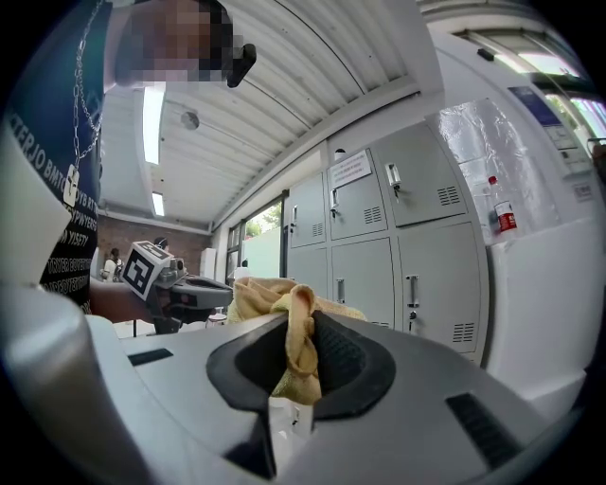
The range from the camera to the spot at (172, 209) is three hundred thirty-one centimetres.
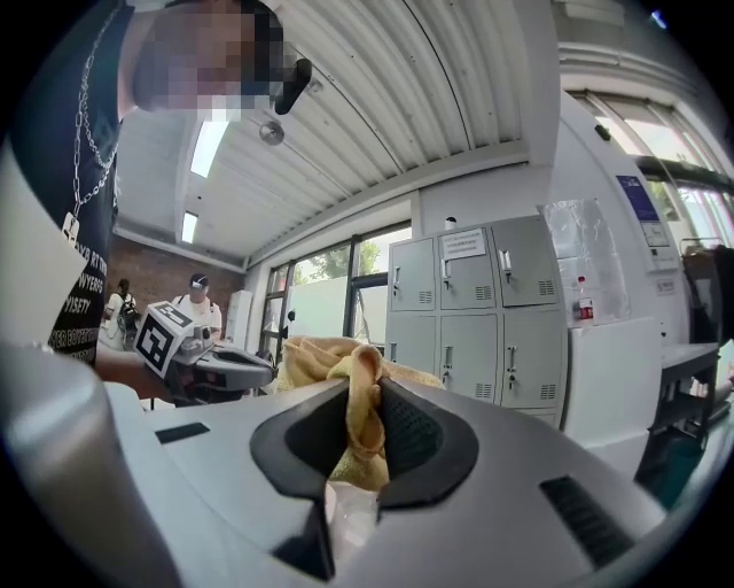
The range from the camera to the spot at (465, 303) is seventy-eight centimetres.
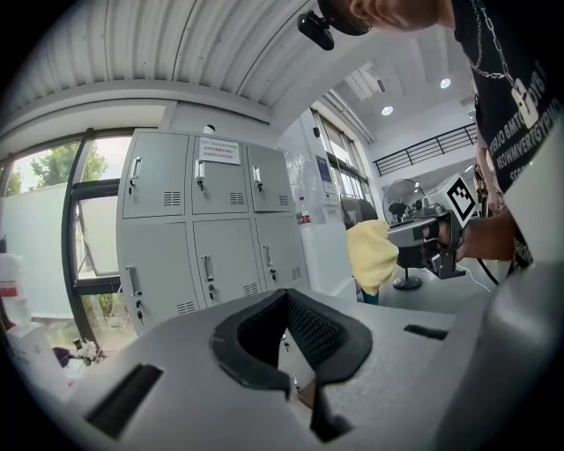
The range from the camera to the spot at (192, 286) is forty-four centimetres.
